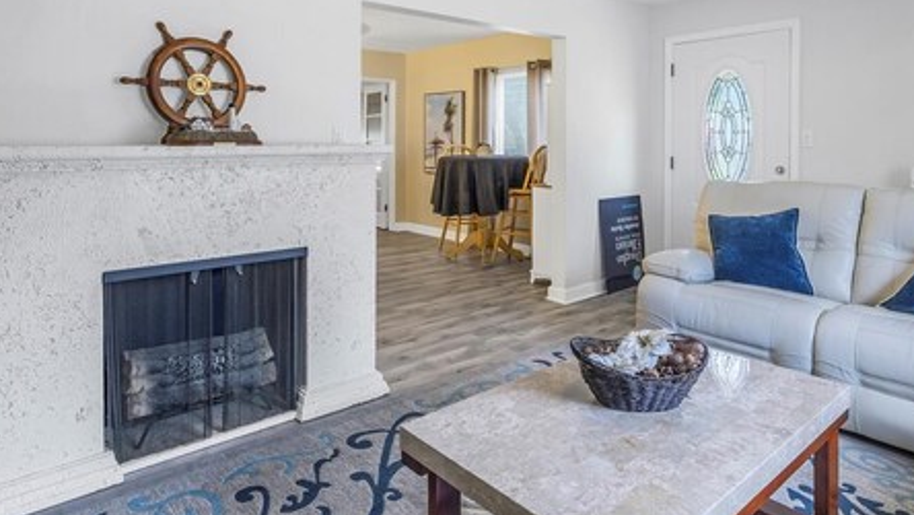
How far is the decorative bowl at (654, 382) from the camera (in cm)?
165.2
